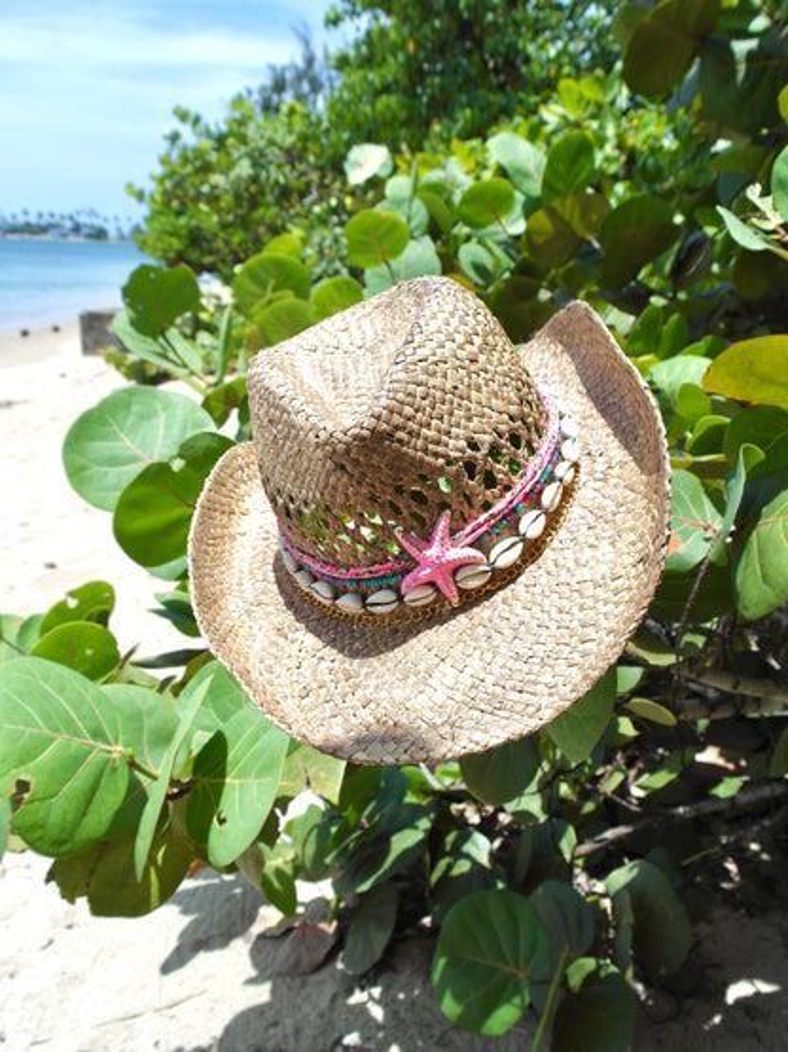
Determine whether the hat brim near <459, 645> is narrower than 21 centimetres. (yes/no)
No

